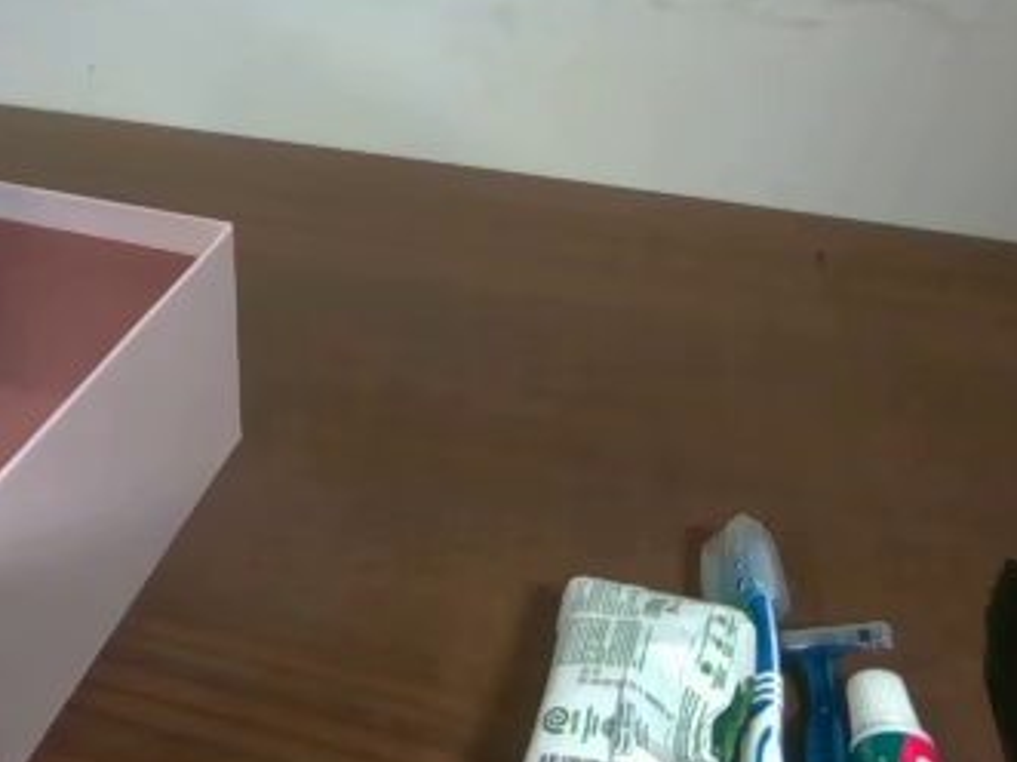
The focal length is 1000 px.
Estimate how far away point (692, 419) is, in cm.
41.8
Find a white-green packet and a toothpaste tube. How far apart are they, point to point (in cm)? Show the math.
White-green packet: at (640, 720), depth ~ 24.6 cm
Toothpaste tube: at (892, 754), depth ~ 25.6 cm
Gap in the image plane ~ 6.9 cm
Depth gap = 25.6 - 24.6 = 1.0 cm
Total distance = sqrt(gap in the image plane**2 + depth gap**2) = sqrt(6.9**2 + 1.0**2) = 7.0 cm
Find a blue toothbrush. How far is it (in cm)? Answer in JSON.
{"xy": [742, 582], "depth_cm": 31.3}
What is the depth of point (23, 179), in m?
0.572
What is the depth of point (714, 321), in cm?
48.9
